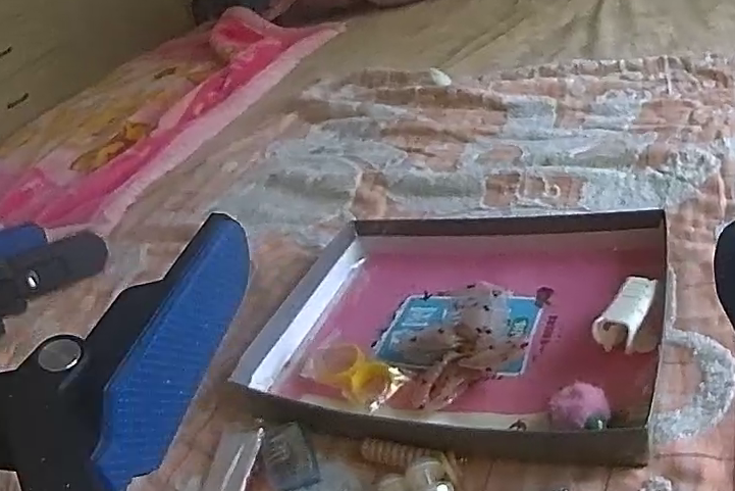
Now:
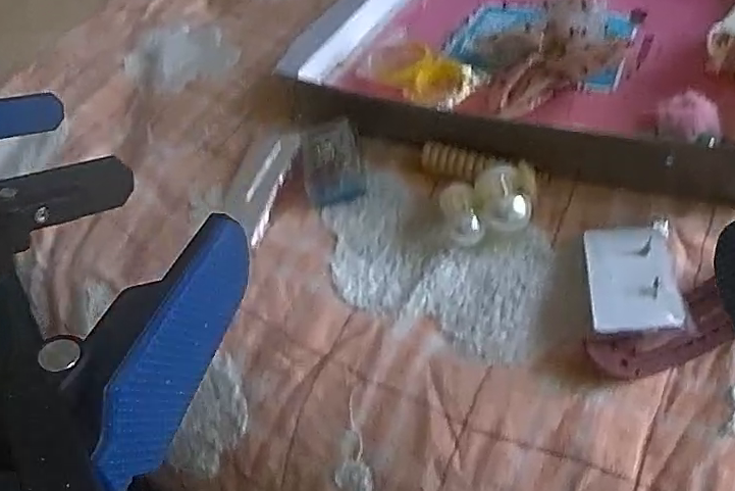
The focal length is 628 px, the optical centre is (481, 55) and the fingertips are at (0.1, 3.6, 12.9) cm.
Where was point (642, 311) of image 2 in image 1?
out of view
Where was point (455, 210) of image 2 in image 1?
out of view
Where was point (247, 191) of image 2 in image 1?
[221, 482]
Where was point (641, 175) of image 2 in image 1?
[546, 452]
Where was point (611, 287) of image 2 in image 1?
out of view
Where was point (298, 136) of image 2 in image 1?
[258, 435]
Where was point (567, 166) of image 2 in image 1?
[483, 450]
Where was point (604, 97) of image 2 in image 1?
[513, 382]
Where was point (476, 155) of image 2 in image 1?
[406, 448]
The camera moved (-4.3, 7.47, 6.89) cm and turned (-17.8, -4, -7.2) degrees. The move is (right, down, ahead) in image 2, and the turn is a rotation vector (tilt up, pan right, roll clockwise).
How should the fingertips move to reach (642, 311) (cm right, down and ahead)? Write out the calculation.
In image 1: out of view, so can't triangulate
Estimated depth: about 24.7 cm
Right of the camera: about 6.9 cm
Down from the camera: about 11.0 cm
Offset = (right, down, depth) - fingertips = (6.9, 11.0, 24.7) - (0.1, 3.6, 12.9) = (6.8, 7.4, 11.8) cm
Between the fingers? no
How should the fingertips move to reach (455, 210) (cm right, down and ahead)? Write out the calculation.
In image 1: out of view, so can't triangulate
Estimated depth: about 30.3 cm
Right of the camera = (x - centre x) * depth / focal length = (455 - 481) * 30.3 / 628 = -1.3 cm
Down from the camera = (y - centre y) * depth / focal length = (210 - 55) * 30.3 / 628 = 7.5 cm
Offset = (right, down, depth) - fingertips = (-1.3, 7.5, 30.3) - (0.1, 3.6, 12.9) = (-1.4, 3.9, 17.4) cm
Between the fingers? no
